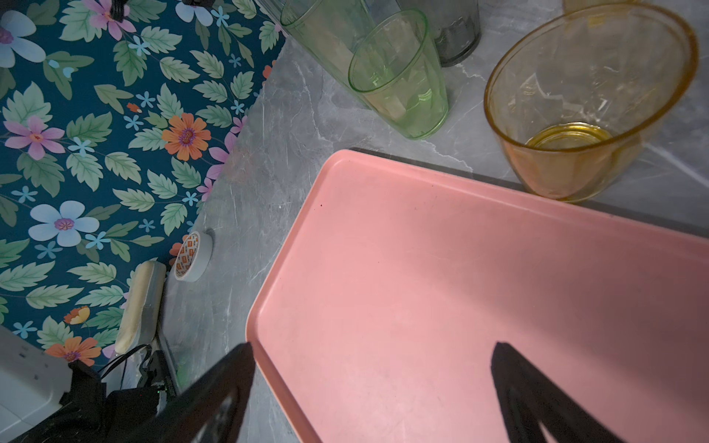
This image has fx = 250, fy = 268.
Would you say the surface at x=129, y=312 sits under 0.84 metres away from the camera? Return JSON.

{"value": true}

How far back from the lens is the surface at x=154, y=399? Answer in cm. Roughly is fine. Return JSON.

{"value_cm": 38}

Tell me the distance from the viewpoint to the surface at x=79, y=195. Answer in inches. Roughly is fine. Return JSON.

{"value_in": 20}

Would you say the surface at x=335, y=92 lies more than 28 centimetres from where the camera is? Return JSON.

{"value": true}

